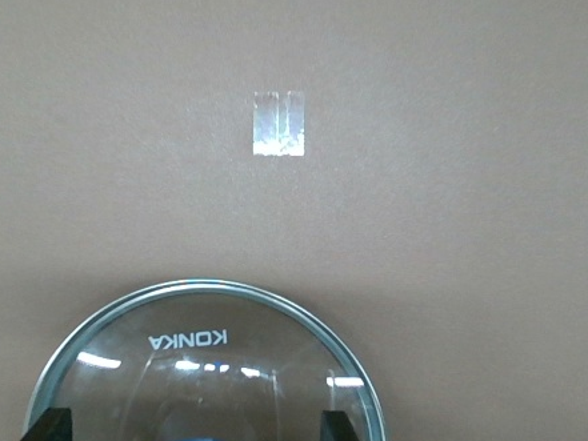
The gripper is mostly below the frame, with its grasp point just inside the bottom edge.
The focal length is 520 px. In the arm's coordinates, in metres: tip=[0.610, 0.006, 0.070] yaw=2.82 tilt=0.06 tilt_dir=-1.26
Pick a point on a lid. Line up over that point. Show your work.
Lid: at (220, 360)
Spot straight below the gripper: (214, 356)
Gap right in the picture ≈ 0.003 m
Gap up in the picture ≈ -0.001 m
Picture right, in the arm's axes = (cos(yaw), sin(yaw)) = (cos(2.82), sin(2.82)) = (-0.949, 0.316)
Picture up, in the arm's axes = (-sin(yaw), cos(yaw)) = (-0.316, -0.949)
Move = gap right × picture right + gap up × picture up = 0.003 × (-0.949, 0.316) + (-0.001) × (-0.316, -0.949) = (-0.003, 0.002) m
Goal = tip + move = (0.610, 0.006) + (-0.003, 0.002) = (0.607, 0.008) m
Length of the move = √((-0.003)² + 0.002²) = 0.004 m
Lined up before the move (within 0.02 m)? 0.004 < 0.02, so yes
